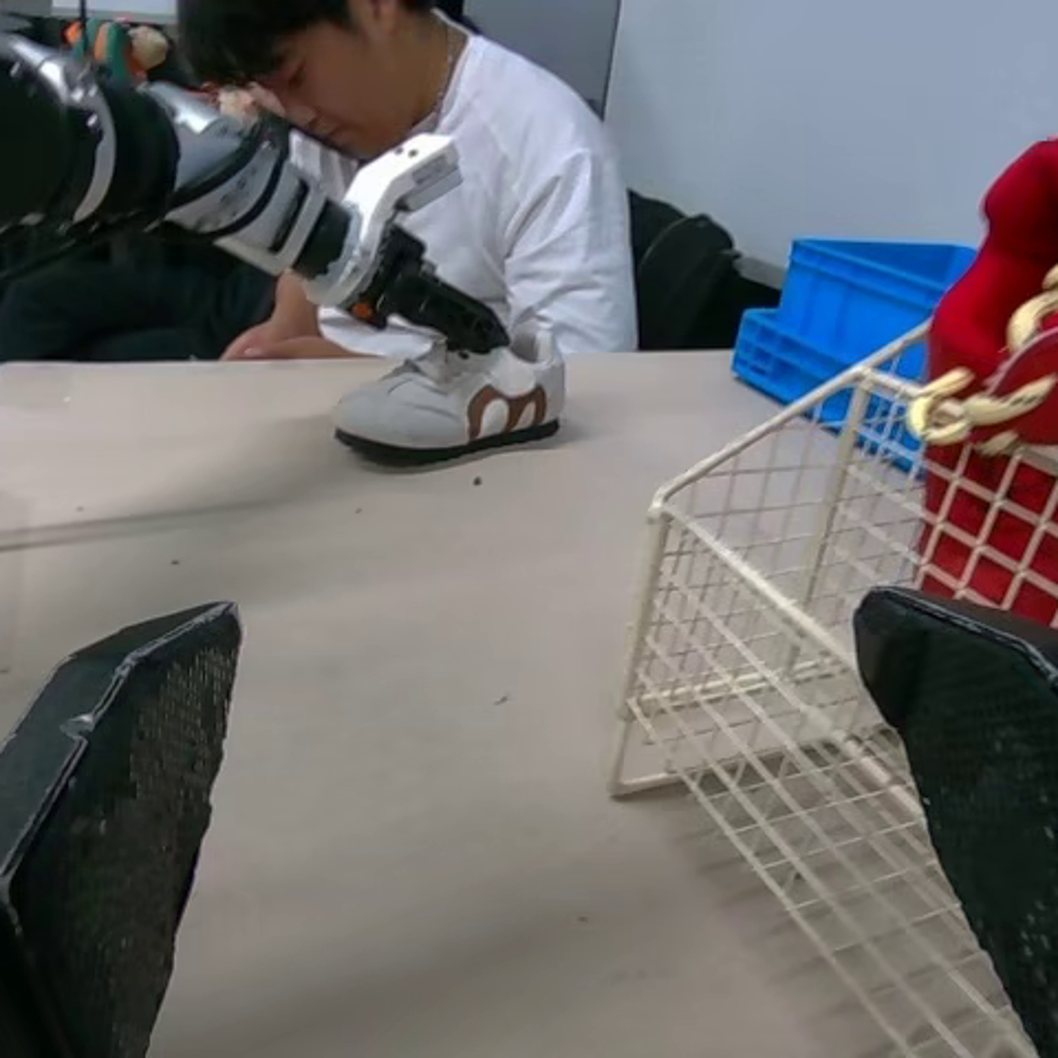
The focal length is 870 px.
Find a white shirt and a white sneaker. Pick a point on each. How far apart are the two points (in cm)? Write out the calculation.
White shirt: pixel (530, 236), depth ≈ 86.3 cm
White sneaker: pixel (446, 406), depth ≈ 49.8 cm
Offset in the image plane ≈ 23.6 cm
Depth offset = 86.3 - 49.8 = 36.5 cm
Distance = √(offset in the image plane² + depth offset²) = √(23.6² + 36.5²) = 43.5 cm
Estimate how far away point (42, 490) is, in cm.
44.4
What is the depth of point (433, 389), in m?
0.502
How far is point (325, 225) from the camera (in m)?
0.428
